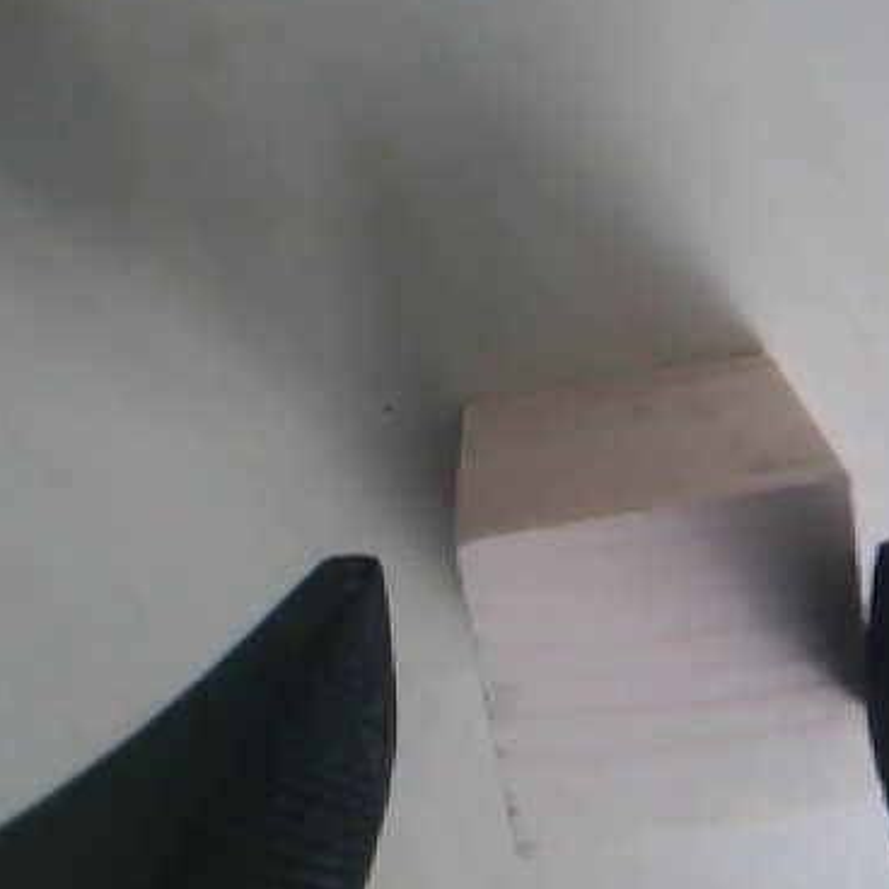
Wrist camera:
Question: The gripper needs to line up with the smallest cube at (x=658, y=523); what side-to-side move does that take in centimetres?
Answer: 0.3 cm right.

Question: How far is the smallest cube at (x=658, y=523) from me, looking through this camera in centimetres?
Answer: Approximately 11.7 cm.

